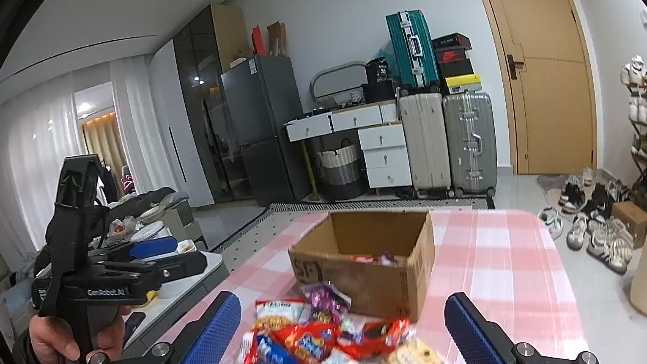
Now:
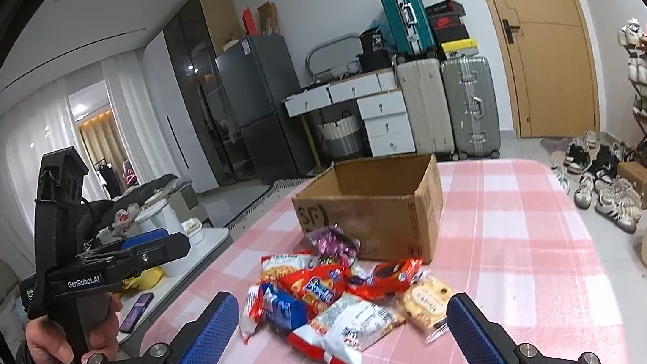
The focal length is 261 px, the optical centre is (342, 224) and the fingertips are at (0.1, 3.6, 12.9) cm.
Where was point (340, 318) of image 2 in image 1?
out of view
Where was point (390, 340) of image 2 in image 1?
out of view
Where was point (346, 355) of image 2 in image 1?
out of view
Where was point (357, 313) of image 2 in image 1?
out of view
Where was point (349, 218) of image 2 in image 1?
[342, 276]
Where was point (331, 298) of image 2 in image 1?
[321, 354]
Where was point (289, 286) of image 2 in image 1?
[282, 340]
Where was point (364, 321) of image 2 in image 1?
out of view
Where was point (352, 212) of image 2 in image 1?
[346, 271]
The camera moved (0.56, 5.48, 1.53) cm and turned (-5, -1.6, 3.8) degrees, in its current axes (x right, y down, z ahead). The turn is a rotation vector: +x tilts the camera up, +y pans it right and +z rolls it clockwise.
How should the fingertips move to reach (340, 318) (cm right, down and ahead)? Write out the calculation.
In image 1: out of view, so can't triangulate
Depth by eye ≈ 26.9 cm
Right of the camera ≈ -0.2 cm
Down from the camera ≈ 10.1 cm
From the fingertips = (right, down, depth) − fingertips = (-0.2, 10.1, 26.9) − (0.1, 3.6, 12.9) = (-0.3, 6.5, 14.0) cm
Would the fingertips close on that exact spot? no
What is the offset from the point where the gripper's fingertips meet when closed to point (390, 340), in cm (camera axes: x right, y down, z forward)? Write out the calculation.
In image 1: out of view, so can't triangulate
Depth by eye ≈ 28.4 cm
Right of the camera ≈ 5.7 cm
Down from the camera ≈ 13.7 cm
From the fingertips = (right, down, depth) − fingertips = (5.7, 13.7, 28.4) − (0.1, 3.6, 12.9) = (5.6, 10.1, 15.5) cm
Would the fingertips close on that exact spot? no
